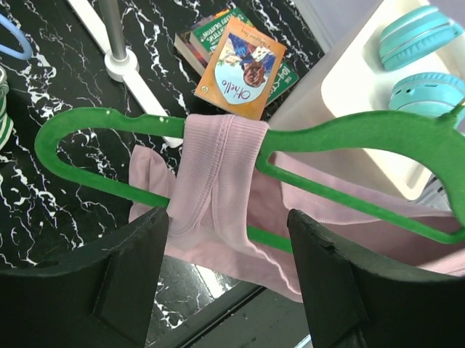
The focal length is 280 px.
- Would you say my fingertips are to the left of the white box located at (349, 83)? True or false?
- True.
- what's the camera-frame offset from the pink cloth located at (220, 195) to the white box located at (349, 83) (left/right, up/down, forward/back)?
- Right by 15.9 centimeters; up by 13.3 centimeters; forward by 19.7 centimeters.
